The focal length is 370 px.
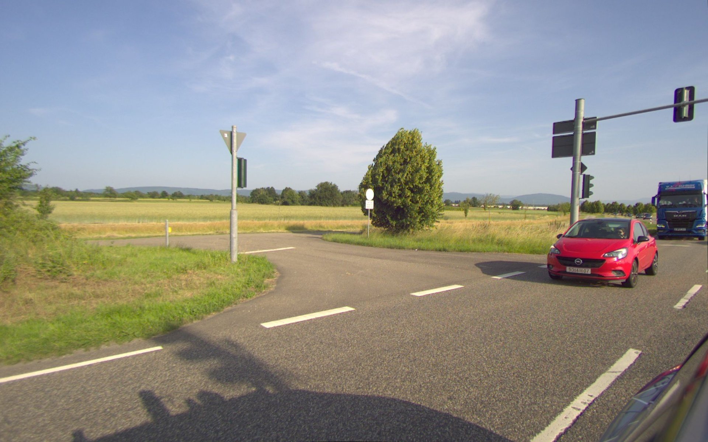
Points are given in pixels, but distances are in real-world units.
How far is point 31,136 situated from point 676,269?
20012mm

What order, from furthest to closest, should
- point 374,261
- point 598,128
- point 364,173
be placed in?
point 364,173
point 598,128
point 374,261

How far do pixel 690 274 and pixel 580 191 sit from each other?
9745mm

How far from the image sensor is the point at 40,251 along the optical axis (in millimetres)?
8279

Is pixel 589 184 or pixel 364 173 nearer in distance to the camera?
pixel 589 184

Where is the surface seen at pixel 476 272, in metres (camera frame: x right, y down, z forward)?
(3.47, 1.45, 9.95)

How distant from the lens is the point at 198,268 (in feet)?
32.6

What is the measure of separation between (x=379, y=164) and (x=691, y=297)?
17.6 meters

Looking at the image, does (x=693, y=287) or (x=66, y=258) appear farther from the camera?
(x=66, y=258)

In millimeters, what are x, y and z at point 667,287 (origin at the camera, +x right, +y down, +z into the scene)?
(6618, 1419, 7612)

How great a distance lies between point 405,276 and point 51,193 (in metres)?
29.0

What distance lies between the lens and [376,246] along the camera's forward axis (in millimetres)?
17552

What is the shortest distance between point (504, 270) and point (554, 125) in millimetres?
12630

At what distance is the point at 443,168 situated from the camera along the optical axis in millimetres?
24429

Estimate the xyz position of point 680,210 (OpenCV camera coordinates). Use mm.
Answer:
(21641, -381, 23929)

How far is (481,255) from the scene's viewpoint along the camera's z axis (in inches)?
540

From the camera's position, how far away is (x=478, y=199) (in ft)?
175

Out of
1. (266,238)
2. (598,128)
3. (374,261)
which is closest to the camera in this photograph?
(374,261)

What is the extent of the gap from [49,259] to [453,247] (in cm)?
1352

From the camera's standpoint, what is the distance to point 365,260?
12.3m

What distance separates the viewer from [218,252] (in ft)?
44.4

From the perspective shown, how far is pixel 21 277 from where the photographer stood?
7488 mm

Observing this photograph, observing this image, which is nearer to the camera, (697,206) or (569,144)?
(569,144)
